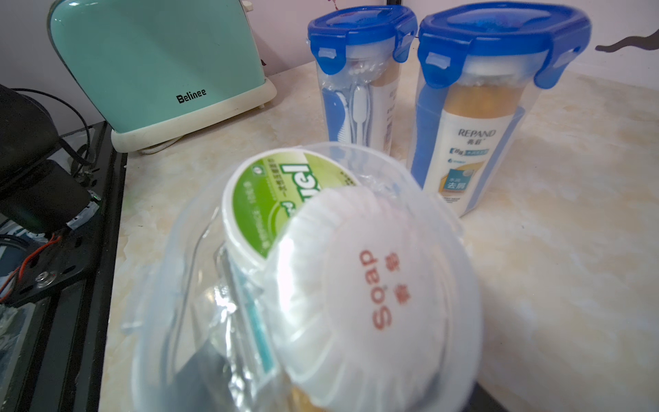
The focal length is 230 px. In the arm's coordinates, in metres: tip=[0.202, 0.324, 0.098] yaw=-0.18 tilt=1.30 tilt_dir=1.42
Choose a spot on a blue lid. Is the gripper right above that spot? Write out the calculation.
Blue lid: at (502, 27)
Spot straight below the gripper: (337, 384)
Error right in the image: about 0.110 m
Error up in the image: about 0.121 m
Image right, in the arm's axes = (cos(yaw), sin(yaw)) = (cos(-0.18), sin(-0.18)) = (0.984, -0.179)
Image up, in the arm's axes = (-sin(yaw), cos(yaw)) = (0.179, 0.984)
Move = error right * image right + error up * image up = 0.110 * (0.984, -0.179) + 0.121 * (0.179, 0.984) = (0.130, 0.099) m
Goal = tip + move = (0.202, 0.324) + (0.130, 0.099) = (0.332, 0.423) m
Length of the move = sqrt(0.130^2 + 0.099^2) = 0.163 m
Lined up (within 0.02 m)? 0.163 >= 0.02, so no
